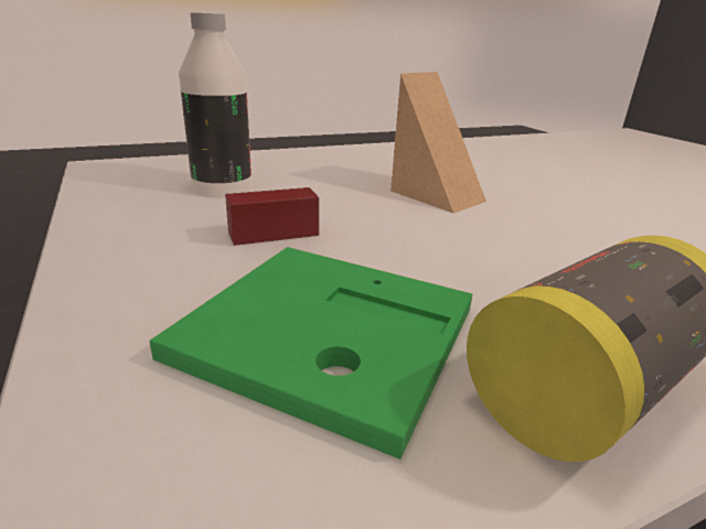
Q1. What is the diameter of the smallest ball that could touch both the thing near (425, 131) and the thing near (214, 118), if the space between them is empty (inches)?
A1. 5.8

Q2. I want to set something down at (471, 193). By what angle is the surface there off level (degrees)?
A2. 55

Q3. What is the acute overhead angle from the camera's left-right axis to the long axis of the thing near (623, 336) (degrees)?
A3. 38

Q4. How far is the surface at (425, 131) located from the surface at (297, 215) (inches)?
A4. 6.6

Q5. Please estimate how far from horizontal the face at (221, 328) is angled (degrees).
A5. 0

